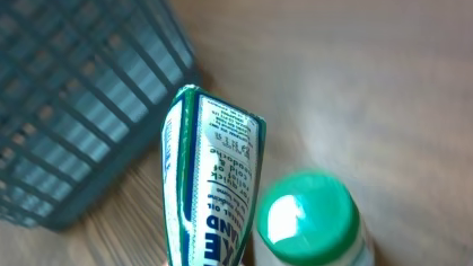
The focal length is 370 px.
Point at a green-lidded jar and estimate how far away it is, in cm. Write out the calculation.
Location: (312, 230)
Edges: (278, 257), (358, 211)
Size in the image = sqrt((358 - 278)**2 + (257 - 211)**2) = 92 px
Physical size ~ 5.8 cm
Depth = focal length * physical size / size in the image = 370 * 5.8 / 92 = 23.3 cm
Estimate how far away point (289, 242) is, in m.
0.236
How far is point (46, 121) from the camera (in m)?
0.412
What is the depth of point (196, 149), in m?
0.100
